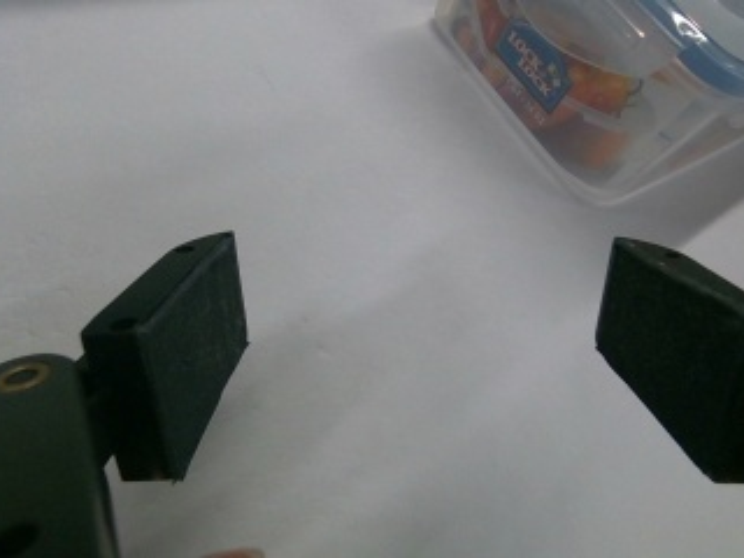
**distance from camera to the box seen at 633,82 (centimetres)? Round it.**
15 centimetres

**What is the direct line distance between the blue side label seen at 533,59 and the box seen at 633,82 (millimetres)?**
39 millimetres

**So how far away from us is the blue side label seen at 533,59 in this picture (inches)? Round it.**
7 inches

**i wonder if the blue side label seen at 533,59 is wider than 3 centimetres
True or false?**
false

